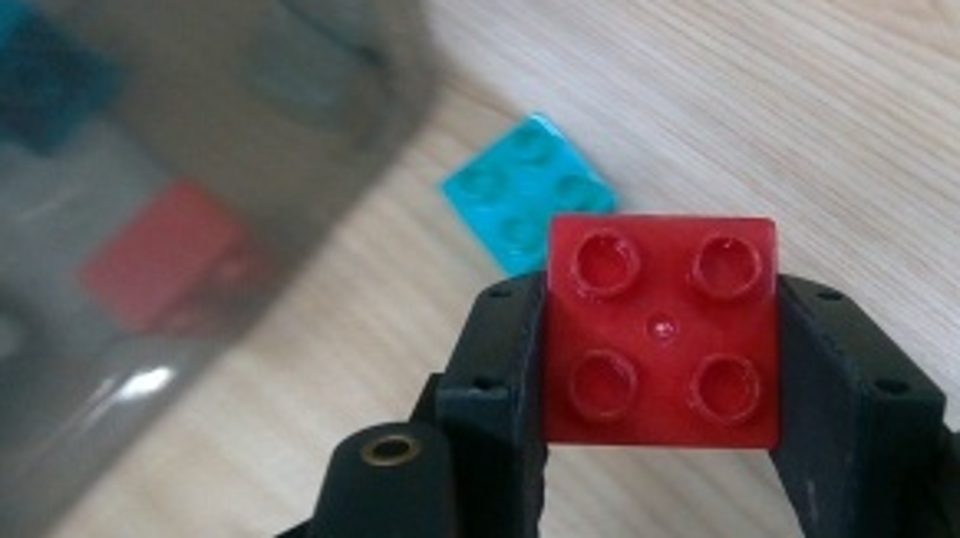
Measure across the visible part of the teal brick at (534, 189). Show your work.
Real size ≈ 3.3 cm
Opposite edges: (473, 236), (583, 153)
Size in pixels = √((583 − 473)² + (236 − 153)²) = 138 px
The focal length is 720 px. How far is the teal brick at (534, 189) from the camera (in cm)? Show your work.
Depth = focal length × real size / size in pixels = 720 × 3.3 / 138 = 17.2 cm
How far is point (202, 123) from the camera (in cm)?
20.3
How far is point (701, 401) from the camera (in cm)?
9.5
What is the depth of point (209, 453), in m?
0.18
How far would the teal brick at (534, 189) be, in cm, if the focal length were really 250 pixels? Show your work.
Depth = focal length × real size / size in pixels = 250 × 3.3 / 138 = 6.0 cm
